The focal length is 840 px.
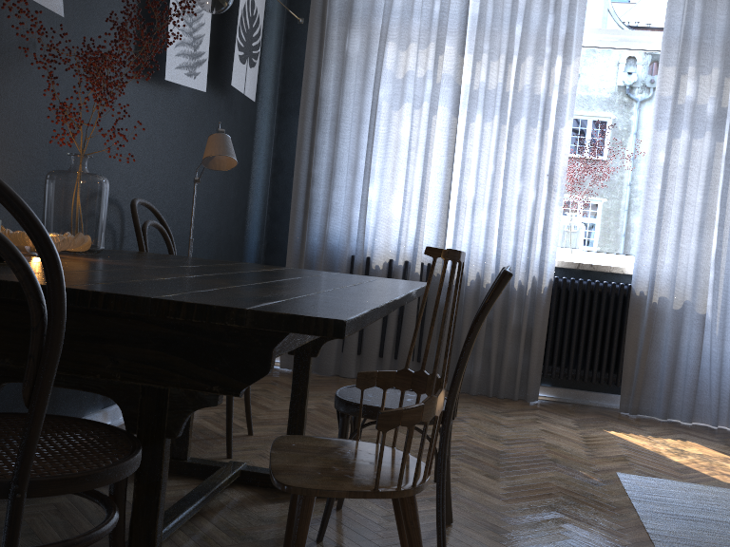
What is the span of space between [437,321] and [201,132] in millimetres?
1796

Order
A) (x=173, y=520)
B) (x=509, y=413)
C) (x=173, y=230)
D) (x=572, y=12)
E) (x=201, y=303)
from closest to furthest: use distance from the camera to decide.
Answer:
(x=201, y=303)
(x=173, y=520)
(x=173, y=230)
(x=509, y=413)
(x=572, y=12)

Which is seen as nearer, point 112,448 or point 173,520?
point 112,448

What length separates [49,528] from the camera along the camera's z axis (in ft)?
7.29

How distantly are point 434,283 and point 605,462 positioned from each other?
168cm

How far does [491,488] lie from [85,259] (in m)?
1.67

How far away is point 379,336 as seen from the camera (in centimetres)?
506

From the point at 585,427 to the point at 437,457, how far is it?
2224 mm

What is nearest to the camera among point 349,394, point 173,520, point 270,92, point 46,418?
point 46,418

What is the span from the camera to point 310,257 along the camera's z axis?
16.9ft

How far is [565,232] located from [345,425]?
3010mm

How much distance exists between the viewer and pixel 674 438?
4.29 metres

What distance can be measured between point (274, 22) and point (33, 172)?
2725 millimetres

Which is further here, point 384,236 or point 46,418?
point 384,236

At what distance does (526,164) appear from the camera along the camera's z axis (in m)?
4.85

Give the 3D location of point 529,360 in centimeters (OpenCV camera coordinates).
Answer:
(95, 50, 488)

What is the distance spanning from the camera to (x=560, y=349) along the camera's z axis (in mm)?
5057

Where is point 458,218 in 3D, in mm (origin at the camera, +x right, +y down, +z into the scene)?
(544, -317, 4913)

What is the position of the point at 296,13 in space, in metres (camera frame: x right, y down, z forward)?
(-0.43, -1.61, 5.26)

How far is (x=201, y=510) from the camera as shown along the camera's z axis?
249cm

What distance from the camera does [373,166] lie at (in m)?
5.07

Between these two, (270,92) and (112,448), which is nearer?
(112,448)

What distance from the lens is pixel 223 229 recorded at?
454 centimetres
